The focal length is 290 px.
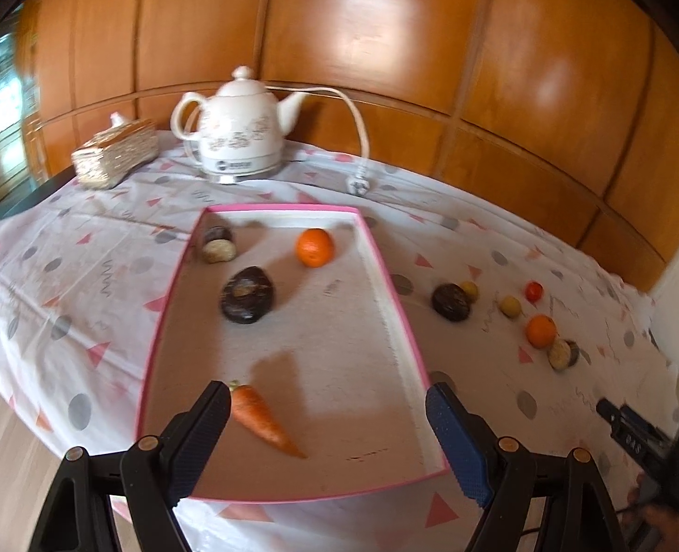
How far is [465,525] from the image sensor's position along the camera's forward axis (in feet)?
0.412

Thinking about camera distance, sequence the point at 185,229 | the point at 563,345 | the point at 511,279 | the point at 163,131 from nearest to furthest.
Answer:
the point at 563,345, the point at 185,229, the point at 511,279, the point at 163,131

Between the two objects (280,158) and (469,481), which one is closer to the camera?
(469,481)

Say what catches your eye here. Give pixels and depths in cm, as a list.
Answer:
- orange (315,247): 26.9 cm
- pink-rimmed tray (353,323): 24.5 cm
- carrot (263,419): 15.3 cm
- white kettle (242,131): 38.1 cm
- woven tissue box (116,154): 38.8 cm
- dark round fruit (249,295): 21.4 cm

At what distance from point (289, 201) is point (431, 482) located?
369 millimetres

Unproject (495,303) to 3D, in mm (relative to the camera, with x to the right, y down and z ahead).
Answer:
(195, 30, 318)

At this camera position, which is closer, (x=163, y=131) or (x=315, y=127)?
(x=315, y=127)

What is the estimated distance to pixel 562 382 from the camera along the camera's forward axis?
24.1 centimetres

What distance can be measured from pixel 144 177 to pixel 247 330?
17.08 inches

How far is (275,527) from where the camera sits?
0.386 feet

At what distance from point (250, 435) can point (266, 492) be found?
0.040 m

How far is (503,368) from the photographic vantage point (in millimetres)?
241

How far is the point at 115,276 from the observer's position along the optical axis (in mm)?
244

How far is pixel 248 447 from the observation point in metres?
0.151

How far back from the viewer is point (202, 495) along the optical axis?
12.0cm

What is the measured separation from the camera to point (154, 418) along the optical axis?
0.140 m

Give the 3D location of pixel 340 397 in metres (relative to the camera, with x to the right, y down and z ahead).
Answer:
(0.001, 0.086, 0.190)

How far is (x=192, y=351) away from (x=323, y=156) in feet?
1.430
